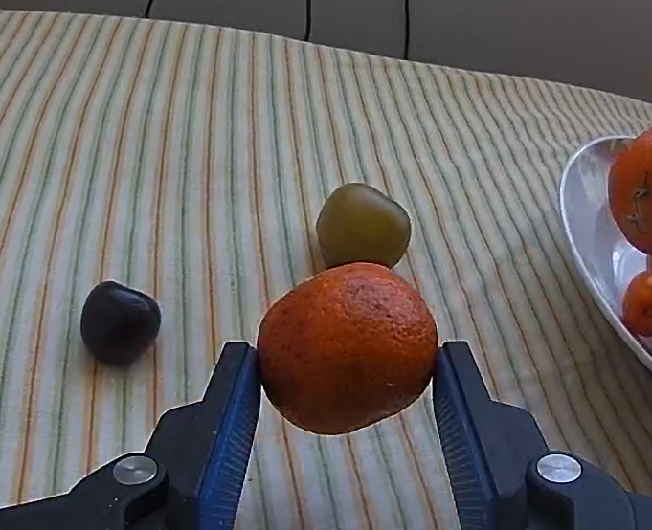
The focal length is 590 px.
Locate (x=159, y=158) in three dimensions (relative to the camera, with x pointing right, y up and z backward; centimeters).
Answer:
(-6.7, 4.2, -22.7)

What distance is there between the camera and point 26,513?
71mm

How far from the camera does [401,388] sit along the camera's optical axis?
11.1cm

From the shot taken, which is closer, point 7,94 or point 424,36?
point 7,94

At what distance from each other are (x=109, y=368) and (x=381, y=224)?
99mm

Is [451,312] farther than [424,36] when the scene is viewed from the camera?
No

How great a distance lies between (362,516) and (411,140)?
0.587 feet

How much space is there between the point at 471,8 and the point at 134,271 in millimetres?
405

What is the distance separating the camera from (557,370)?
198 millimetres

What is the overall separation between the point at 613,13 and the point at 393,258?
440 millimetres

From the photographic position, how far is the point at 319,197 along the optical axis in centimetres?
23.1

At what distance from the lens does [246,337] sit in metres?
0.182

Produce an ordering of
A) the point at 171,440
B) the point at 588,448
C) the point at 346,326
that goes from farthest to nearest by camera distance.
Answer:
1. the point at 588,448
2. the point at 346,326
3. the point at 171,440

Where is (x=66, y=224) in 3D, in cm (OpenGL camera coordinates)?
(-9.2, 1.3, -19.4)

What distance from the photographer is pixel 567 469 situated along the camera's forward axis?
76 mm

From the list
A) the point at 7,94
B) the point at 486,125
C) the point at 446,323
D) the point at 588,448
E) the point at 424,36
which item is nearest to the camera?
the point at 588,448

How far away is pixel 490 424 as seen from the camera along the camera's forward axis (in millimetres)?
89

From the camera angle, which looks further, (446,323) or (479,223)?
(479,223)

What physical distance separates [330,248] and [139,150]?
92 mm

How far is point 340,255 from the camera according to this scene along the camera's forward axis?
196 millimetres

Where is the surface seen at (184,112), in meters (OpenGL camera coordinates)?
(-0.063, 0.066, -0.246)

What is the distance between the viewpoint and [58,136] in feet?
0.718

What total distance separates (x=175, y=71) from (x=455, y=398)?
224 mm
